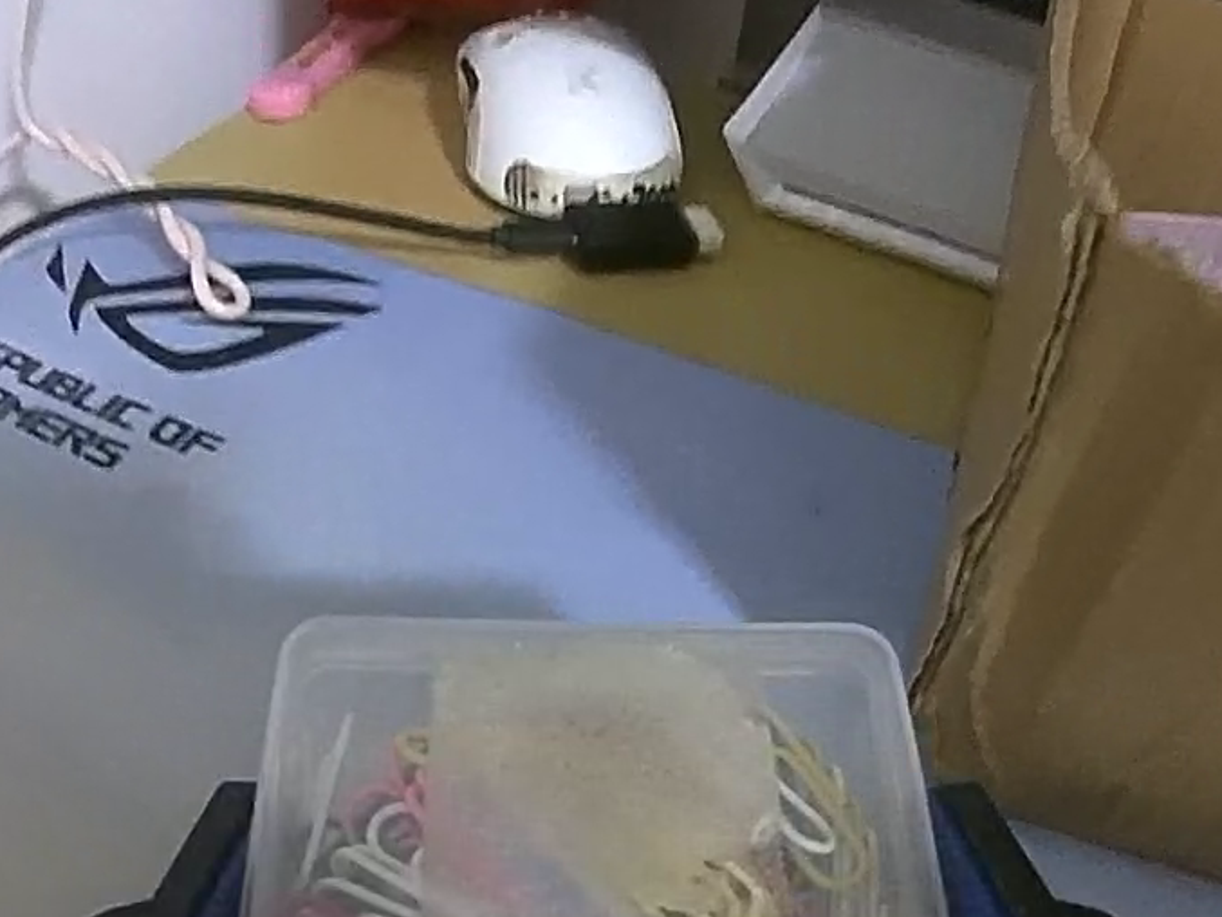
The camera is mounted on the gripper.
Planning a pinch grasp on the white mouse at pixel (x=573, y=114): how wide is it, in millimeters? 59 mm
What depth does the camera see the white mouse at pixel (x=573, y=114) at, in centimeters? 30.4 cm
